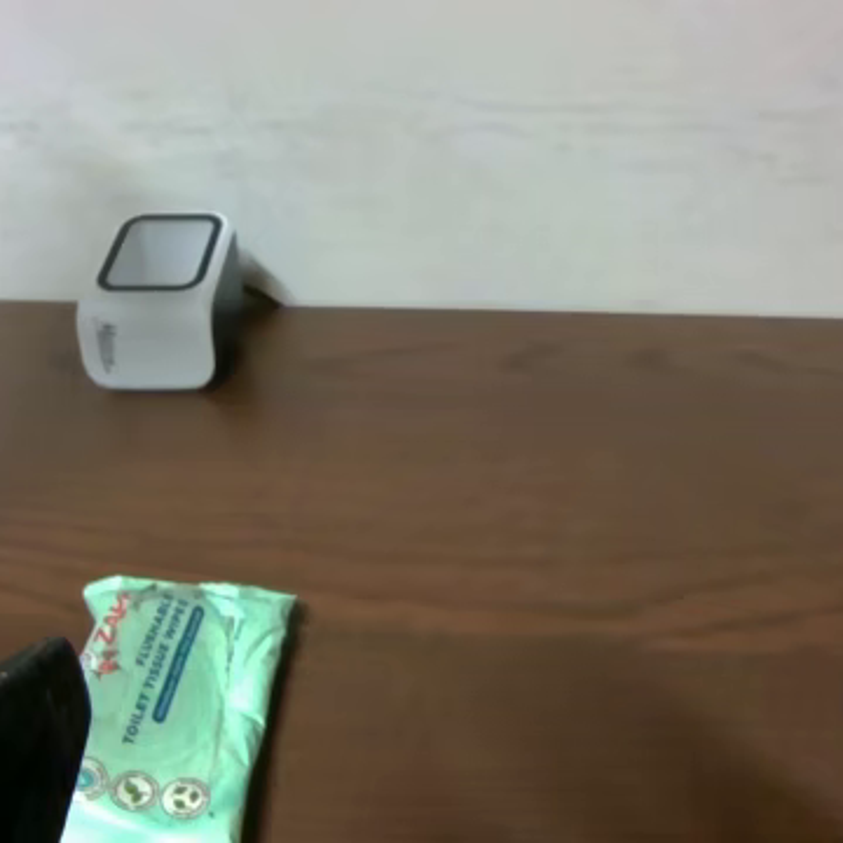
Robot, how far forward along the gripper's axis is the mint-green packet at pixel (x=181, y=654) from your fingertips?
roughly 13.4cm
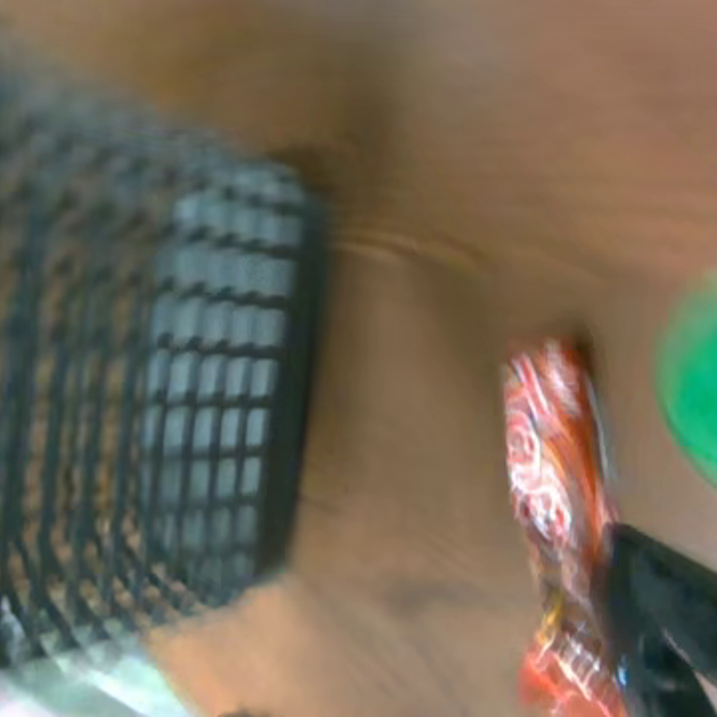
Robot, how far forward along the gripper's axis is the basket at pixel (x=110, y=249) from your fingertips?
roughly 29.5cm
